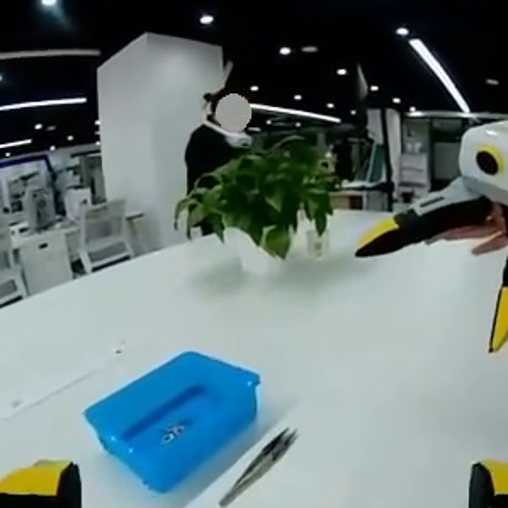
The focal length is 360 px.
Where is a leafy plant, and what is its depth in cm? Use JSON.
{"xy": [259, 194], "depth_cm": 75.3}
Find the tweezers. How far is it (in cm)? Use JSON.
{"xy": [277, 445], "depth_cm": 35.4}
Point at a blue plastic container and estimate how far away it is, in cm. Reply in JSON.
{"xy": [172, 417], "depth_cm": 40.4}
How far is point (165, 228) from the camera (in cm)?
322.3
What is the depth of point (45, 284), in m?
2.328
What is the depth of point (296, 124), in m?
5.094
